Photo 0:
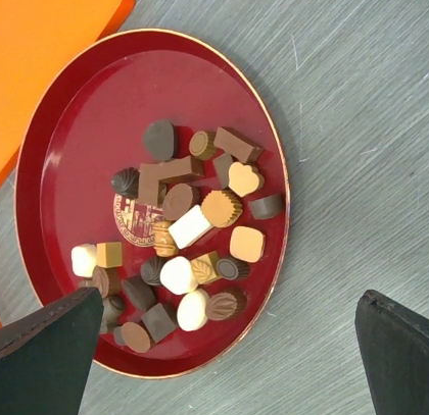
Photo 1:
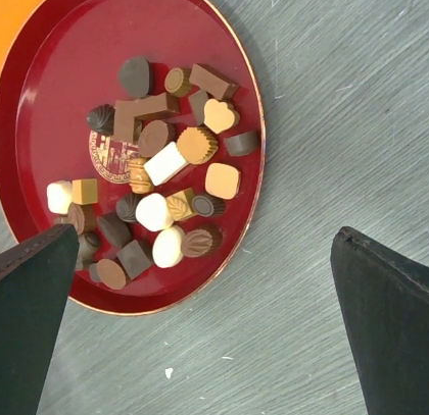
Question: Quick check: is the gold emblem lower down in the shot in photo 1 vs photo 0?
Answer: no

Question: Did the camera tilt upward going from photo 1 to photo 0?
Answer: yes

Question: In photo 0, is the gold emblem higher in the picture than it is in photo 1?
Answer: no

